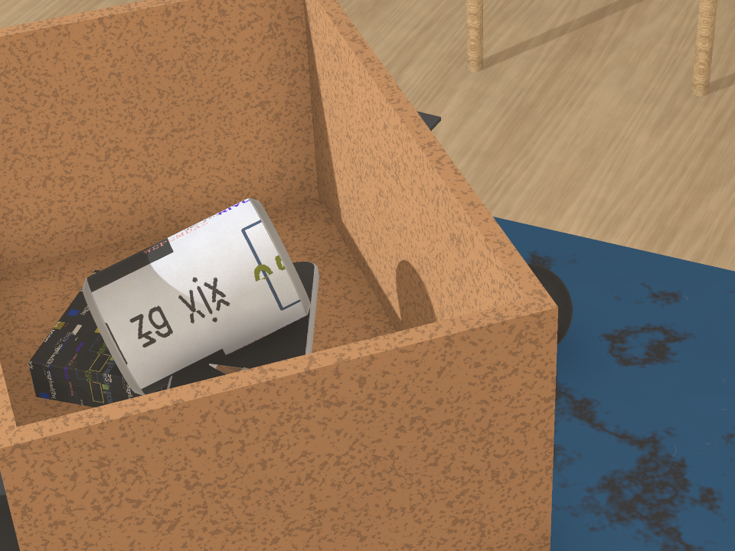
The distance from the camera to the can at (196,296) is 87.7 cm.
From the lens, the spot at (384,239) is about 97.9 cm away.
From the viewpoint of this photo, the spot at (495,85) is 271.4 cm away.
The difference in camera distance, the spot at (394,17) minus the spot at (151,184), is 184.4 cm.
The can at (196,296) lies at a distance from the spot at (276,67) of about 23.6 cm.
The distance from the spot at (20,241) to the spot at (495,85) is 172.9 cm.
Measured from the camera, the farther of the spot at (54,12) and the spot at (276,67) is the spot at (54,12).
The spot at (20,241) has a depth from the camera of 106.9 cm.
